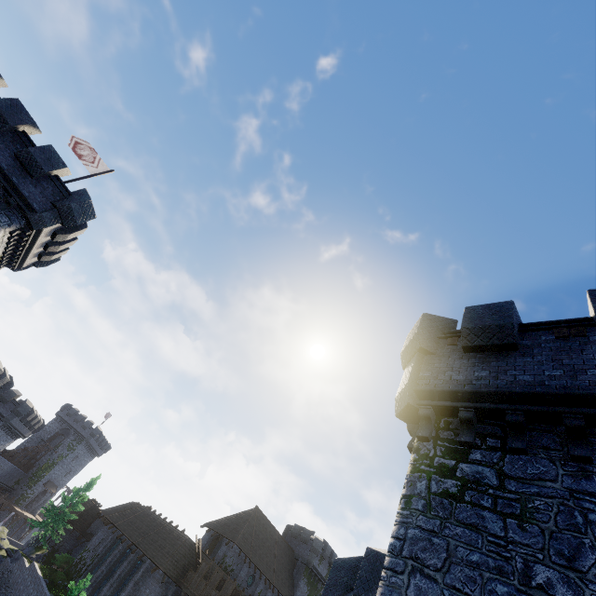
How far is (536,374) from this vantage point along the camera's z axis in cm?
722

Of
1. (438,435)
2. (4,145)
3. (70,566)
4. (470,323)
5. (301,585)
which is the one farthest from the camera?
(301,585)

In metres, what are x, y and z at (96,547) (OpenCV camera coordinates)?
(-23.36, 28.87, 34.53)

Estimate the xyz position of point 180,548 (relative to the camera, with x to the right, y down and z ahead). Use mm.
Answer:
(-11878, 25305, 30047)

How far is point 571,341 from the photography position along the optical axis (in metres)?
7.56

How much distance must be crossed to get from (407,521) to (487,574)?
1.56 metres

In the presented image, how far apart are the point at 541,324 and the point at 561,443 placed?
3.62 metres

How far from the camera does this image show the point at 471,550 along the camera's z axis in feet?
17.7

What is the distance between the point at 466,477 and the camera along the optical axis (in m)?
6.49

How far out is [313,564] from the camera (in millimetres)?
44625

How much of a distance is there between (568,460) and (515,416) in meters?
1.09

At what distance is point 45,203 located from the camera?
16375mm

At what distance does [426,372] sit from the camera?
9039 mm

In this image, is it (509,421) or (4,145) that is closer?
(509,421)

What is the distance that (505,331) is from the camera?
8359 mm

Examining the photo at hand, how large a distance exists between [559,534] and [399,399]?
13.9 ft

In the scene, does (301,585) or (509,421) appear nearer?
(509,421)

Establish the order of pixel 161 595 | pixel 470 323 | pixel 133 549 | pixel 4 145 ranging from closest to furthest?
pixel 470 323, pixel 4 145, pixel 161 595, pixel 133 549

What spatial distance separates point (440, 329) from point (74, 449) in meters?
83.2

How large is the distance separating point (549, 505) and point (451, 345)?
4.67 meters

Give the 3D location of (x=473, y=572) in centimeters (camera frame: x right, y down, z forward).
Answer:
(304, 475, 516)

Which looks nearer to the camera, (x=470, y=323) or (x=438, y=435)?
(x=438, y=435)

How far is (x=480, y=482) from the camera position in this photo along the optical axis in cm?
626
